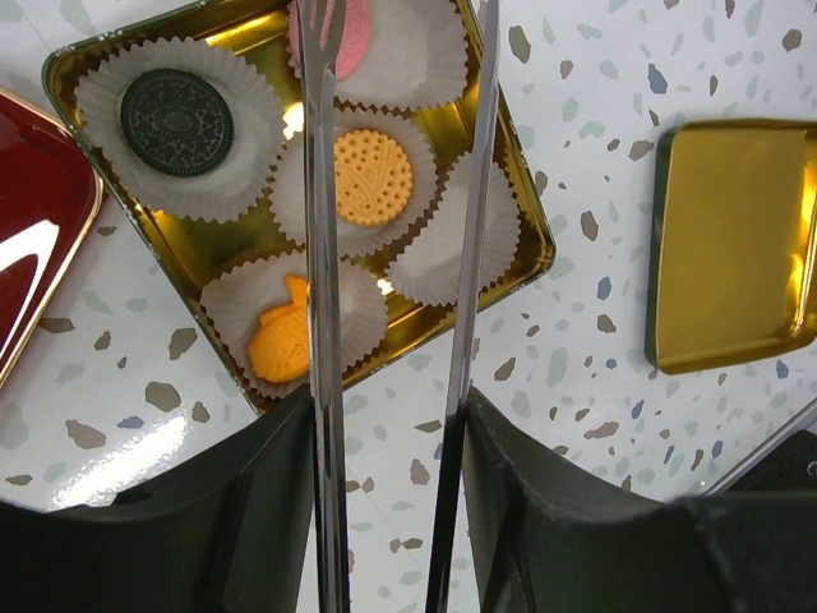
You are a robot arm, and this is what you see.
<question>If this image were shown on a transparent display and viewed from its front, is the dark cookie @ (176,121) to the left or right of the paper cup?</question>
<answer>left</answer>
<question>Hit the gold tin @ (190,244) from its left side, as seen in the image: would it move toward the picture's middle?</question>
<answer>yes</answer>
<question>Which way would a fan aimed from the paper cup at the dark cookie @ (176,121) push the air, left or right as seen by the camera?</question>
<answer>left</answer>
